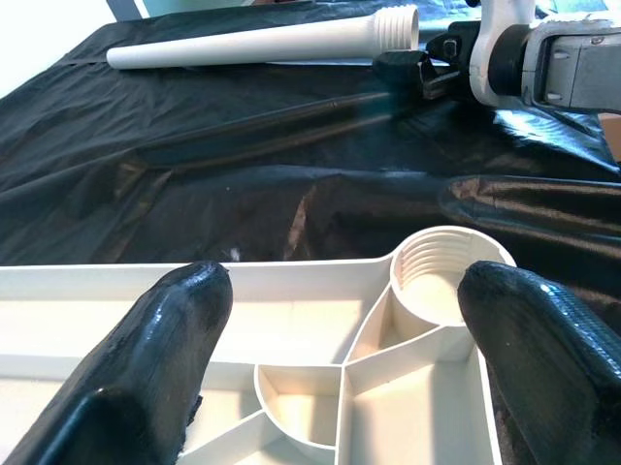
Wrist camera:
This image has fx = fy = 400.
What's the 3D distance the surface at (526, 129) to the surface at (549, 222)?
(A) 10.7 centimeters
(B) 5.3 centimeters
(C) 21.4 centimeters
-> A
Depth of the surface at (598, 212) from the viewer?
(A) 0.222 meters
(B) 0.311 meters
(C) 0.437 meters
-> A
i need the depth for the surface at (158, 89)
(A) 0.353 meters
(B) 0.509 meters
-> B
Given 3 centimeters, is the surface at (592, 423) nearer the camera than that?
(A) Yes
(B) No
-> B
